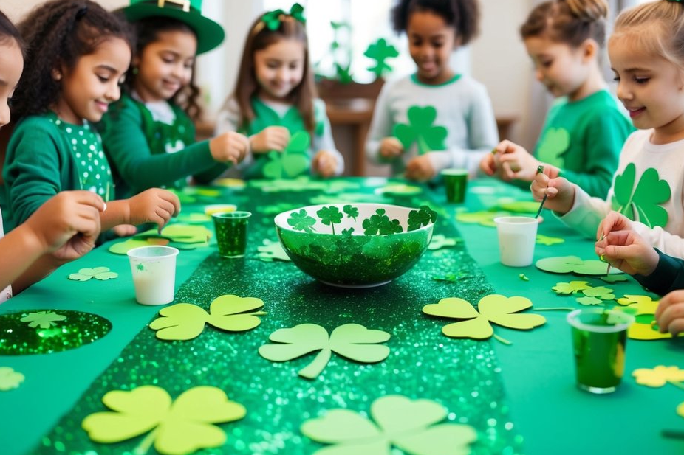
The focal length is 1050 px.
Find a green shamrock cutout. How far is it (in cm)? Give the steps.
Position in the image: (163, 419)
Edges: (80, 423), (244, 416)
Apparent size = √((244 - 80)² + (423 - 416)²) = 164 px
Physical size ≈ 17.5 cm
Depth = focal length · physical size / apparent size = 1050 · 17.5 / 164 = 112.0 cm
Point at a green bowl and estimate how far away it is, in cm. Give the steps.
Position in the image: (355, 240)
Edges: (280, 240), (428, 240)
Apparent size = 428 - 280 = 148 px
Physical size ≈ 21.5 cm
Depth = focal length · physical size / apparent size = 1050 · 21.5 / 148 = 152.5 cm
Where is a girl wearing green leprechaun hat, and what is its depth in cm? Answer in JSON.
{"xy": [663, 122], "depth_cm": 180.8}
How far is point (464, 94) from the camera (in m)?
3.073
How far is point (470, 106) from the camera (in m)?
3.069
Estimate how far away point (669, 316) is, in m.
1.279
